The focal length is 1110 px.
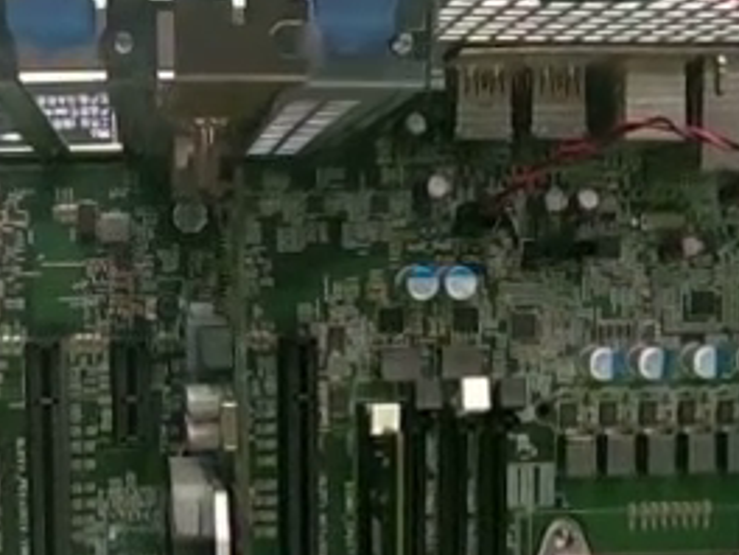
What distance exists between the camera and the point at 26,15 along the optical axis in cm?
14.6

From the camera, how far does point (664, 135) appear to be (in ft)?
0.84

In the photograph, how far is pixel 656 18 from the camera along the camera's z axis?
8.89 inches

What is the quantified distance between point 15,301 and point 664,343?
16.3 centimetres

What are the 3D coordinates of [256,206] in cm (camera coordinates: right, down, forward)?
(-2.8, -1.7, 27.2)

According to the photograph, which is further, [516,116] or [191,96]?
[516,116]

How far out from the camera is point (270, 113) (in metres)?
0.19

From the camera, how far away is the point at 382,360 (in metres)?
0.27

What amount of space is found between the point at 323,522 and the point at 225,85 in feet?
0.47

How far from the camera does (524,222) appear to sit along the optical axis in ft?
0.93

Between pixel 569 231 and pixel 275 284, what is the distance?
7.4 cm

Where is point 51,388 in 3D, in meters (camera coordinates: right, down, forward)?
(-0.077, 0.027, 0.260)

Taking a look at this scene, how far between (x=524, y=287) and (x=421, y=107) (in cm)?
5.2

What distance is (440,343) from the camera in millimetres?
280

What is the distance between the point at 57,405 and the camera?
26.1 centimetres

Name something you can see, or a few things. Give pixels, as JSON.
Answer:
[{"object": "gpu", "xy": [197, 547]}]

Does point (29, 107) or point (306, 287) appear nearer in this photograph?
point (29, 107)

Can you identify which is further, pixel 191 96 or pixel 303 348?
pixel 303 348
